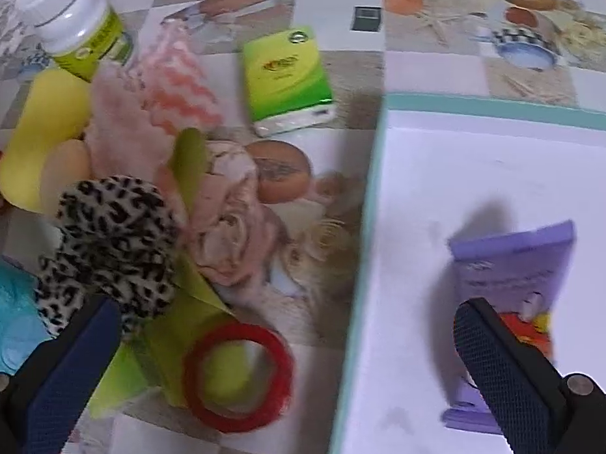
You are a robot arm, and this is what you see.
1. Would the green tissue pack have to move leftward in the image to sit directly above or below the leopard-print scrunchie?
yes
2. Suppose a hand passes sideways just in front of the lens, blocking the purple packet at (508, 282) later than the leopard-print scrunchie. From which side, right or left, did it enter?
left
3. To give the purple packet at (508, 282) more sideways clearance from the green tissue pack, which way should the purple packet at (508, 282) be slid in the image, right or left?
right
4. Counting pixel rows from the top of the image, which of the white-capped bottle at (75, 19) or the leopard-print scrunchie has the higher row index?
the leopard-print scrunchie
